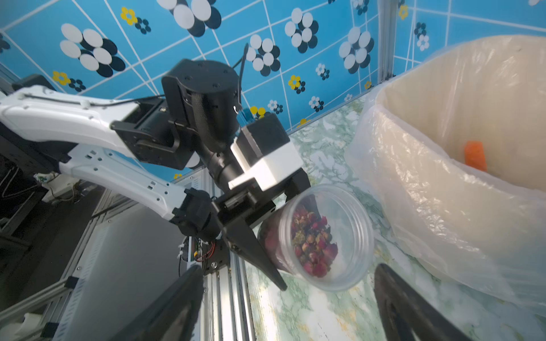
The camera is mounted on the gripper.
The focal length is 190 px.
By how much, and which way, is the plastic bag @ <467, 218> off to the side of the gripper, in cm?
right: 14.8 centimeters
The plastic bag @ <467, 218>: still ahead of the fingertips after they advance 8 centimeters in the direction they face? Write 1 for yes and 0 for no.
0
